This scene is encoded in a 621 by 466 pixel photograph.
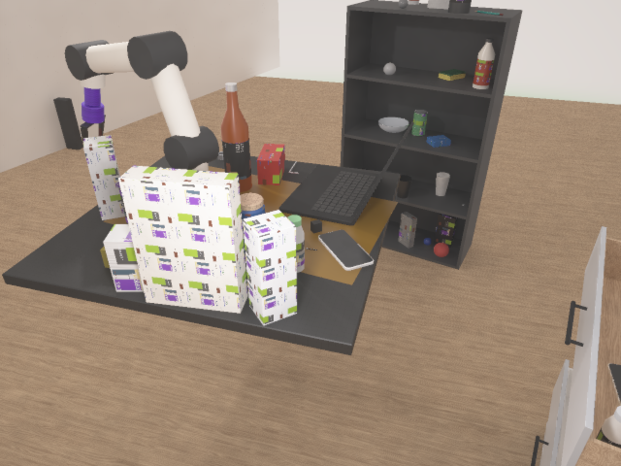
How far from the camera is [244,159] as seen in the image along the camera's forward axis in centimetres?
134.9

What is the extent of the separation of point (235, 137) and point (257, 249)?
1.853 feet

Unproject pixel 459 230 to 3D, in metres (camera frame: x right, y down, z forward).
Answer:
(0.844, -0.014, 2.727)

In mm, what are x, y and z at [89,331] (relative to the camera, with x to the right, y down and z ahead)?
(-973, 434, 2119)

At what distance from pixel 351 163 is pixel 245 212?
1.736 meters

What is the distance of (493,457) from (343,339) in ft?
3.517

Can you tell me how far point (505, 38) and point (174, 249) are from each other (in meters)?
1.667

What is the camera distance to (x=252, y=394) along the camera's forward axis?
1835 millimetres

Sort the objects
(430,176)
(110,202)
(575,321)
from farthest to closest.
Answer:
(430,176), (575,321), (110,202)

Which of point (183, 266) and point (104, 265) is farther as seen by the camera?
point (104, 265)

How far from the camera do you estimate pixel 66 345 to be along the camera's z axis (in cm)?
204.9

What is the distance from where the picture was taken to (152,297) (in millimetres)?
968

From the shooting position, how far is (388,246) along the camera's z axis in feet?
8.808

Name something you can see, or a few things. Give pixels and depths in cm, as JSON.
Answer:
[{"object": "bottle", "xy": [236, 140], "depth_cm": 131.1}, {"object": "box", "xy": [271, 164], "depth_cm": 140.1}, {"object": "laptop", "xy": [336, 192], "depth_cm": 136.8}]

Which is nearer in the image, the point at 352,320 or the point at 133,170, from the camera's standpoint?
the point at 133,170

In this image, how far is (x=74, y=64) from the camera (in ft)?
4.351

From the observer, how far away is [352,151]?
2.650 meters

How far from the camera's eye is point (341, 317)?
0.942 meters
